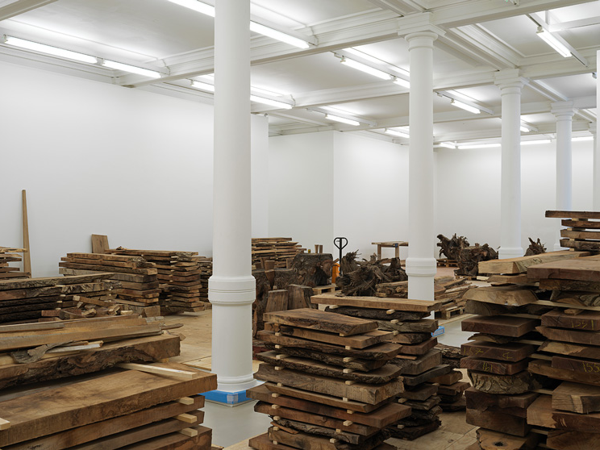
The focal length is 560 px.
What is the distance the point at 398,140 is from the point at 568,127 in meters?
9.45

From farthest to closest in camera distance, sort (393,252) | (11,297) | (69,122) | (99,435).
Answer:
(393,252), (69,122), (11,297), (99,435)

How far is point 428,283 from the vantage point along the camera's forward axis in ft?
29.2

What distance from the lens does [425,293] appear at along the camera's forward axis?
350 inches

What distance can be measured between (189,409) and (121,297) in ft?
27.1

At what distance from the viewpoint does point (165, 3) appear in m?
9.30

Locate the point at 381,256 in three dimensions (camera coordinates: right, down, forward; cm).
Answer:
(336, 127, 2309)

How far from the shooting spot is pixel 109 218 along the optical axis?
13.0 metres

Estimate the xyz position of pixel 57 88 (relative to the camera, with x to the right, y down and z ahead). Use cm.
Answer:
(-517, -291, 1201)

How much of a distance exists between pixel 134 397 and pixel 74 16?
9177 millimetres

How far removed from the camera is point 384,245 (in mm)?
22323

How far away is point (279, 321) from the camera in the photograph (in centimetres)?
490

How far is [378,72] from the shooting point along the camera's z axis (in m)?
12.6

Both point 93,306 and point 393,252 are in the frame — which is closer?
point 93,306

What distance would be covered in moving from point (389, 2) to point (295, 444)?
640 cm

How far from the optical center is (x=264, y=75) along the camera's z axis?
13822 mm

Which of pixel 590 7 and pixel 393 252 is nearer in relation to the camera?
pixel 590 7

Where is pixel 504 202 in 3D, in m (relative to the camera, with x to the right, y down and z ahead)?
(4.43, -0.50, 12.18)

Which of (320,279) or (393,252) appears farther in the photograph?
(393,252)

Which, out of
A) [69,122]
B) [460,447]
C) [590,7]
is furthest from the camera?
[69,122]

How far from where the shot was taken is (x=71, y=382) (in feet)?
10.6

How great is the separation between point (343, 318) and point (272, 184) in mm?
17336

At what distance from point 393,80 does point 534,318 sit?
9.81 meters
